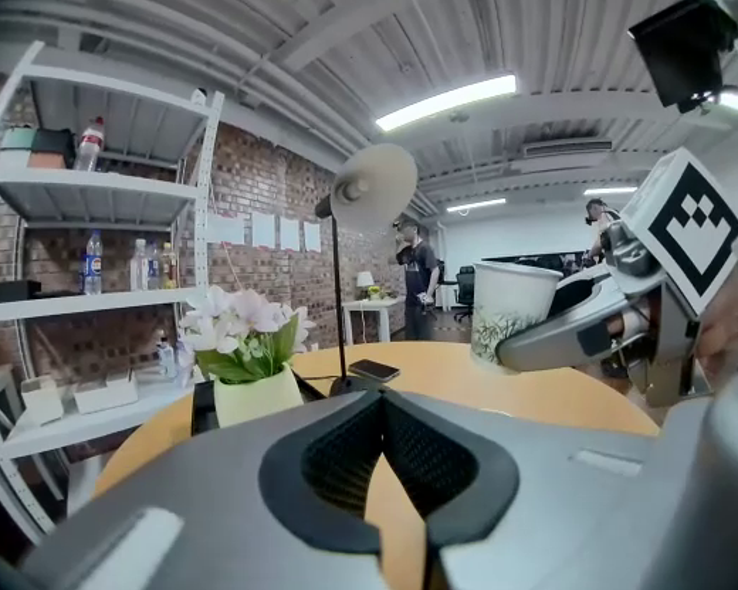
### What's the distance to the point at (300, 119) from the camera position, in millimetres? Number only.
1543

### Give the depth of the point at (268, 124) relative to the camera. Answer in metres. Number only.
1.548

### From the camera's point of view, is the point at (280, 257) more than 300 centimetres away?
No

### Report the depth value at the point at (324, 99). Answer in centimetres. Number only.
172.4

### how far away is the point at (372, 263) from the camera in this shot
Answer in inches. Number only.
119.4

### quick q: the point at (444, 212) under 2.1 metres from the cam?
No

